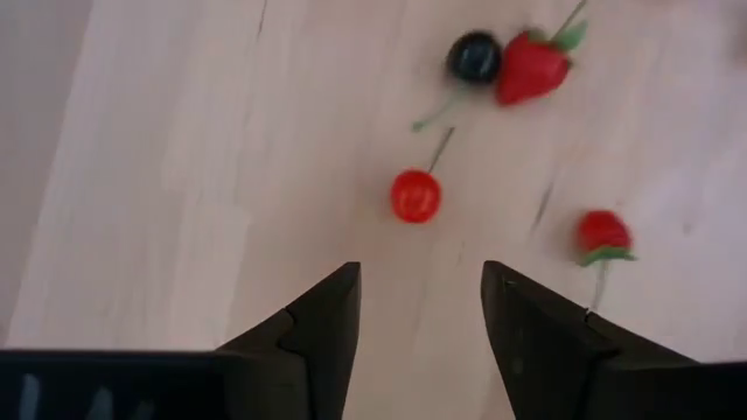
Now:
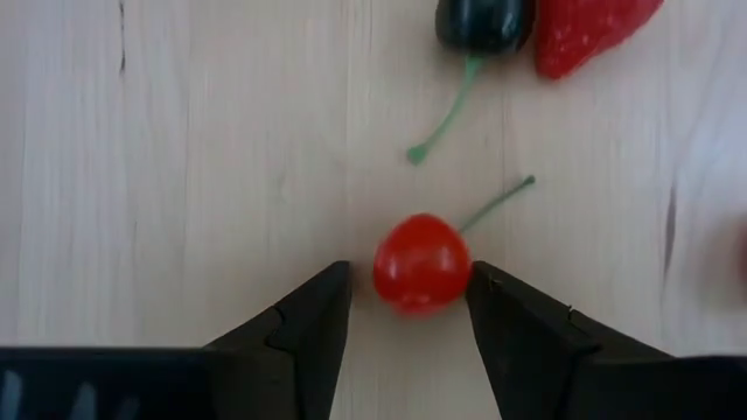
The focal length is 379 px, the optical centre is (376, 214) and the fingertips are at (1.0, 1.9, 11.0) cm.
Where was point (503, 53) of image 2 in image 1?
[479, 83]
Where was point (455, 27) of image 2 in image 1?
[457, 62]
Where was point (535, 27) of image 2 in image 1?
[498, 74]
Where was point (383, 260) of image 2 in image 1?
[396, 191]
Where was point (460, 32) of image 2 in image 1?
[459, 65]
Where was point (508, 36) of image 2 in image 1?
[482, 75]
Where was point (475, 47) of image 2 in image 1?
[466, 76]
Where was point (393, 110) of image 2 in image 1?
[412, 99]
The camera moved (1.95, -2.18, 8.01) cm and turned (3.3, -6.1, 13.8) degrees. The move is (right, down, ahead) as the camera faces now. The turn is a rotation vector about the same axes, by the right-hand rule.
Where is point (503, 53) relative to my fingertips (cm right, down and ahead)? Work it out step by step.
In image 1: (479, 83)
Lens distortion: small
Corrected for the turn = (479, 83) rotated by (-3.3, 6.1, -13.8) degrees = (488, 78)
Shift in y = 78 - 53 = 25 px
Pixels from centre = 78 - 214 = -136 px
Depth = (focal length * move down - pixels from centre * move ahead) / shift = (379 * (-2.18) - (-136) * 8.01) / 25 = (-826.22 - (-1089.36)) / 25 = 263.14 / 25 = 10.5 cm
Right of the camera = (x - centre x) * depth / focal length = (503 - 376) * 10.5 / 379 = 3.5 cm
Down from the camera = (y - centre y) * depth / focal length = (53 - 214) * 10.5 / 379 = -4.5 cm
From the fingertips = (right, down, depth) - fingertips = (3.5, -4.5, 10.5) - (1.0, 1.9, 11.0) = (2.5, -6.4, -0.5) cm
Between the fingers? no
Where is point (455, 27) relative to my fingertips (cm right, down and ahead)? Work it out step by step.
In image 1: (457, 62)
Lens distortion: small
Corrected for the turn = (457, 62) rotated by (-3.3, 6.1, -13.8) degrees = (461, 64)
Shift in y = 64 - 27 = 37 px
Pixels from centre = 64 - 214 = -150 px
Depth = (focal length * move down - pixels from centre * move ahead) / shift = (379 * (-2.18) - (-150) * 8.01) / 37 = (-826.22 - (-1201.5)) / 37 = 375.28 / 37 = 10.1 cm
Right of the camera = (x - centre x) * depth / focal length = (455 - 376) * 10.1 / 379 = 2.1 cm
Down from the camera = (y - centre y) * depth / focal length = (27 - 214) * 10.1 / 379 = -5.0 cm
From the fingertips = (right, down, depth) - fingertips = (2.1, -5.0, 10.1) - (1.0, 1.9, 11.0) = (1.1, -6.9, -0.9) cm
Between the fingers? no
